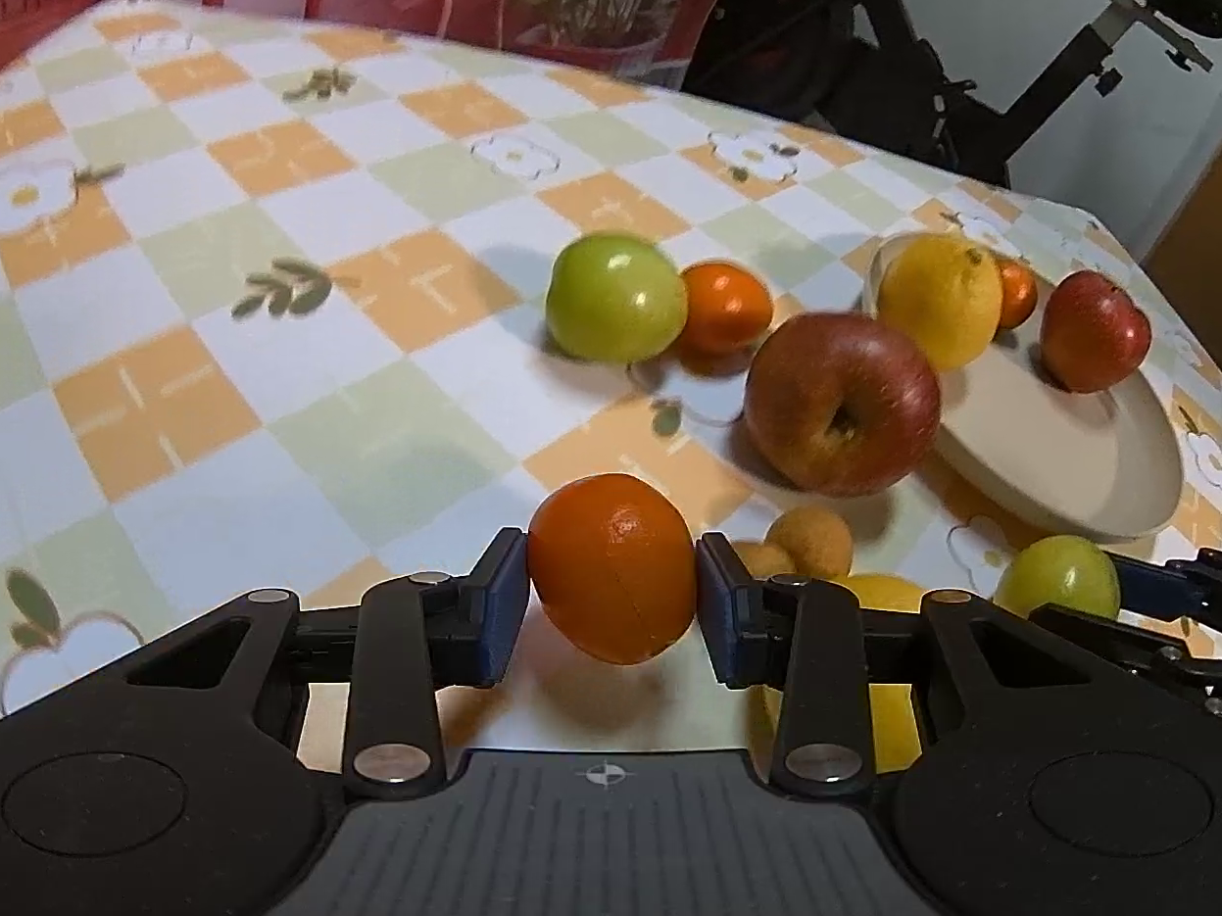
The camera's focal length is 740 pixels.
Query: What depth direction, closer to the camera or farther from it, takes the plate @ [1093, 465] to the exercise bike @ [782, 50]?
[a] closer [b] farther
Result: [b] farther
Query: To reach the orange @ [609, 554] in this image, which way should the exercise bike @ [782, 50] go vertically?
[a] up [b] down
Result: [b] down
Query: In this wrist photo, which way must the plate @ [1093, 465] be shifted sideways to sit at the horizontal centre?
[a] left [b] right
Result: [a] left
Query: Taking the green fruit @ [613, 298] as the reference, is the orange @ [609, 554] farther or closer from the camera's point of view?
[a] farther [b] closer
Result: [b] closer
